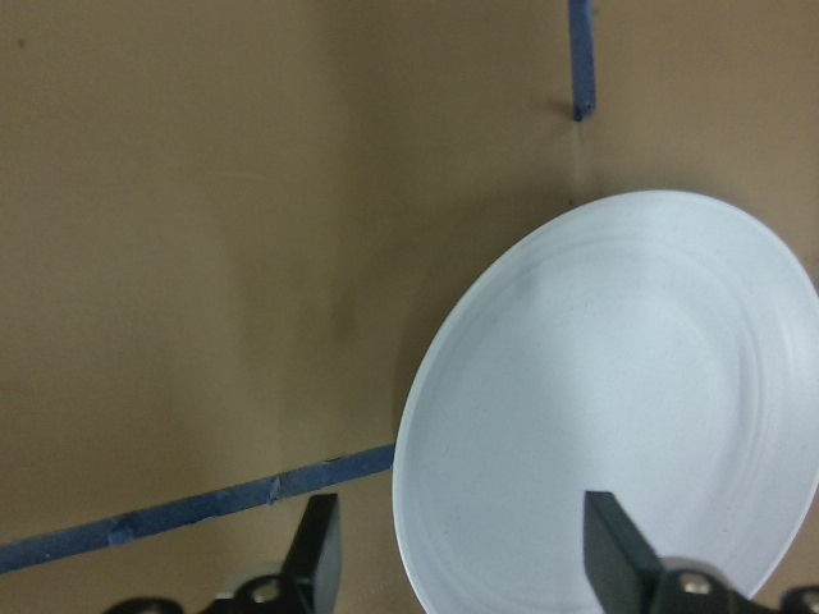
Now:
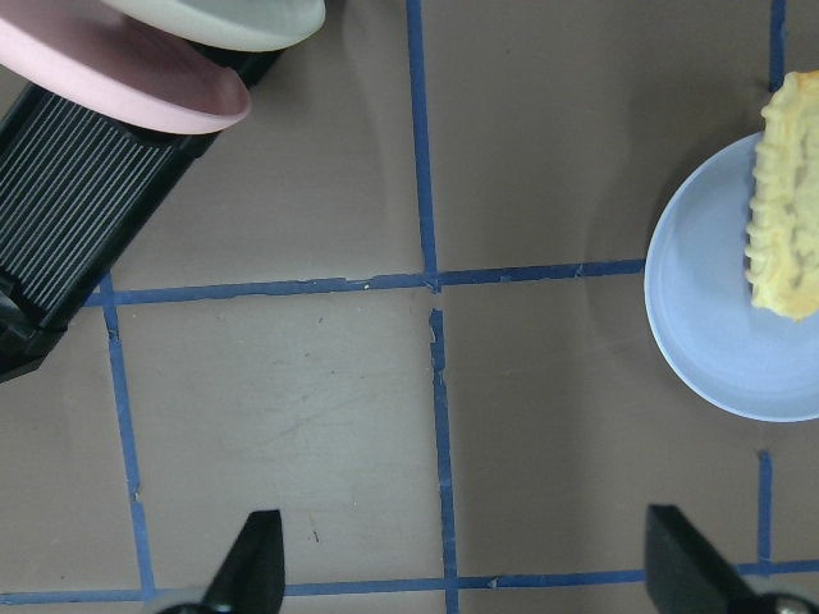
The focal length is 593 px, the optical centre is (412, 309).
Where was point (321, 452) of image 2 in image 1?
out of view
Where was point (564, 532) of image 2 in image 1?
out of view
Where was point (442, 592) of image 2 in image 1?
out of view
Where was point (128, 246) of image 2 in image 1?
out of view
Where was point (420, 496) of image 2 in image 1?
out of view
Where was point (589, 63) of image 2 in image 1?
[226, 69]
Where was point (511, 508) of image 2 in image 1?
out of view
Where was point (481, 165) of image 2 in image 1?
[5, 312]
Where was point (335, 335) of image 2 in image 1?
out of view
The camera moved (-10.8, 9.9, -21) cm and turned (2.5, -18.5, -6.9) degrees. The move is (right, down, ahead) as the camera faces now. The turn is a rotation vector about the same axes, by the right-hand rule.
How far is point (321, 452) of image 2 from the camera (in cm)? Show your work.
Same point in image 1: out of view, so can't triangulate
Depth: about 44.9 cm
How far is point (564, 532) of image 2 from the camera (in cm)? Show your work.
Same point in image 1: out of view, so can't triangulate
Depth: about 45.4 cm
